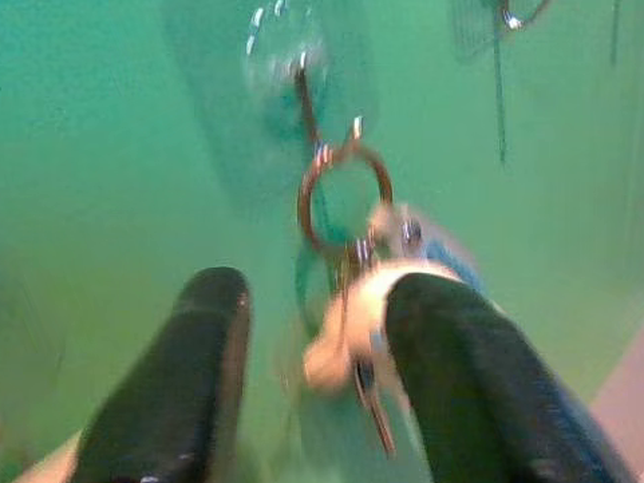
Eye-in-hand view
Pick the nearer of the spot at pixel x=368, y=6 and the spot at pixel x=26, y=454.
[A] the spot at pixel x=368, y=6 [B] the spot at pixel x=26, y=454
B
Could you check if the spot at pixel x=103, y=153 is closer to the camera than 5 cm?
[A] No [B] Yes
A
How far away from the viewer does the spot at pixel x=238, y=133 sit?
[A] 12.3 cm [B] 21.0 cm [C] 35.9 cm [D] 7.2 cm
A
